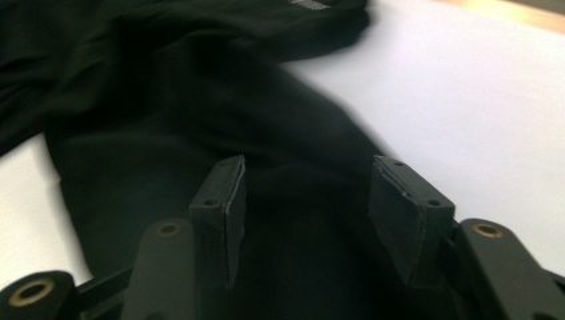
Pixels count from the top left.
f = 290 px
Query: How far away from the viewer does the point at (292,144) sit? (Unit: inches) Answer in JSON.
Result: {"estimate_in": 6.5}
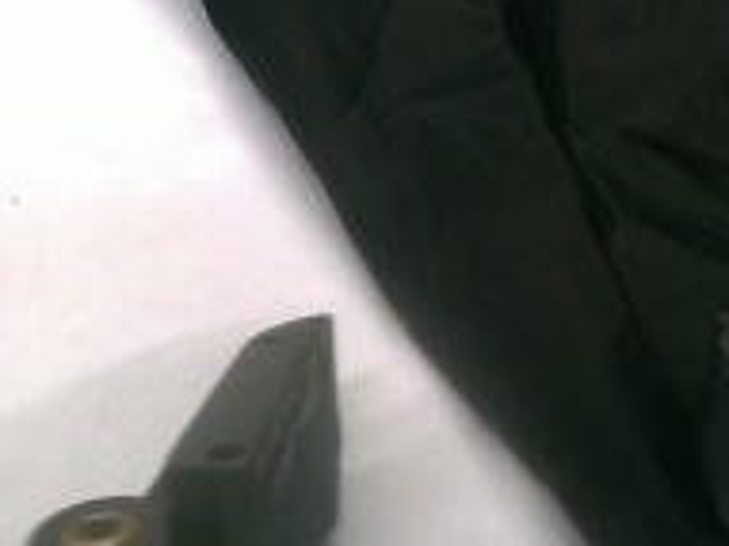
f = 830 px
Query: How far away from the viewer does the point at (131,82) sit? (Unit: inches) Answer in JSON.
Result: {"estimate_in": 5.6}
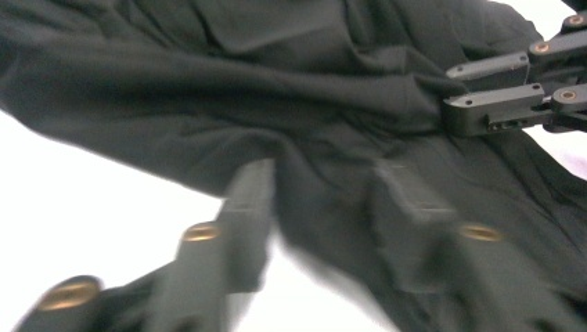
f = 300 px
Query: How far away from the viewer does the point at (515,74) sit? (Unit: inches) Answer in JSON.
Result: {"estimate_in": 6.5}
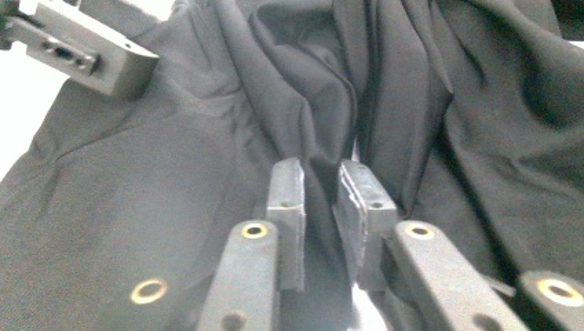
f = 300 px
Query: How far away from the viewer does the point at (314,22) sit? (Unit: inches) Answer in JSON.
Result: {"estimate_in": 6.4}
